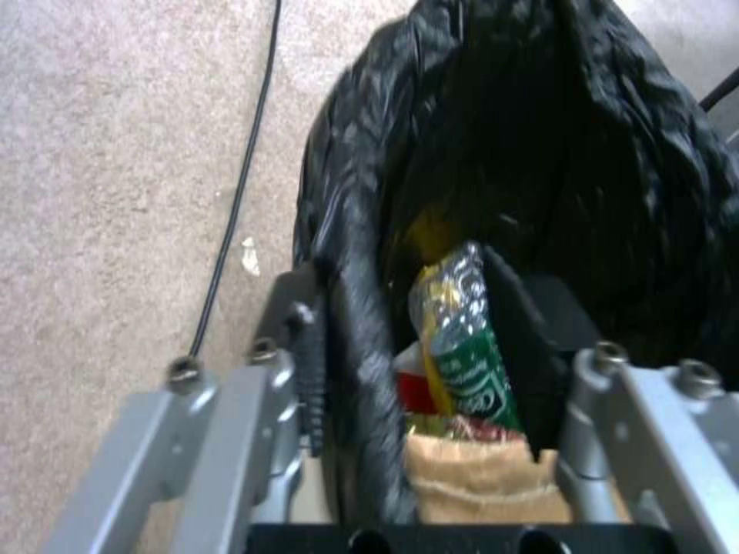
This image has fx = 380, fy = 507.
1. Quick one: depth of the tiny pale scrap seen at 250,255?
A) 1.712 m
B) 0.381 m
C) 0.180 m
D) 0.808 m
B)
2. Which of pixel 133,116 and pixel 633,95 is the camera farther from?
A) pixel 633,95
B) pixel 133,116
B)
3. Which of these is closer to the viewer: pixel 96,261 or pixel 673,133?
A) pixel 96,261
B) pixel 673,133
B)
